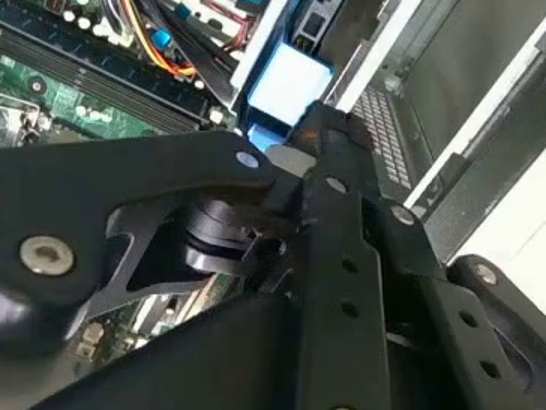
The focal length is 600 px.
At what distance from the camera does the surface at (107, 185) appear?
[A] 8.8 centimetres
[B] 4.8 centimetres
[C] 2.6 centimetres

[A]

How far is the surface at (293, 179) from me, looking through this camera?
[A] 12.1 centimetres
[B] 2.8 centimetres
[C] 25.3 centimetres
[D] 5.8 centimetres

[A]

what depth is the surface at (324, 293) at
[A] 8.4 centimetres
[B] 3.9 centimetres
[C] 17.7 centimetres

[A]

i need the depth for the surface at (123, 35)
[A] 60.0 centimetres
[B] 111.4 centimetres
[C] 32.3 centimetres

[C]

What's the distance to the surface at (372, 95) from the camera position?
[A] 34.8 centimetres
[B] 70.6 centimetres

[A]

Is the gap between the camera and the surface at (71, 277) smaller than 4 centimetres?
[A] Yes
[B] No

[B]

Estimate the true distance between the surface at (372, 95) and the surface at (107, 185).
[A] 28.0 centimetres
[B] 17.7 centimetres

[A]

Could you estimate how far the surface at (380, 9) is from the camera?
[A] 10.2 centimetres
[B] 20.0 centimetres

[B]

